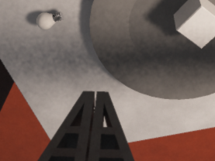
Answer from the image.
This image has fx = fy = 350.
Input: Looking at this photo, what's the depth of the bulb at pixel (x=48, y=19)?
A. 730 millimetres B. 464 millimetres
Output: B
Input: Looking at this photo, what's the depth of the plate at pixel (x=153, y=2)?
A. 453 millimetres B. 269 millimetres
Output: A
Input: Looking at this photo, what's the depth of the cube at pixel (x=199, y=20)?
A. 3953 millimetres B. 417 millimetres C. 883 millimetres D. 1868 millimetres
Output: B
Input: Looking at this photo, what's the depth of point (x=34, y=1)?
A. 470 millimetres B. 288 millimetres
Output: A
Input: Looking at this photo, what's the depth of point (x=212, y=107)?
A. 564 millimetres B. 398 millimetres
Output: A
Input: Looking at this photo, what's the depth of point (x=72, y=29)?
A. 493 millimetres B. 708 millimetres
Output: A
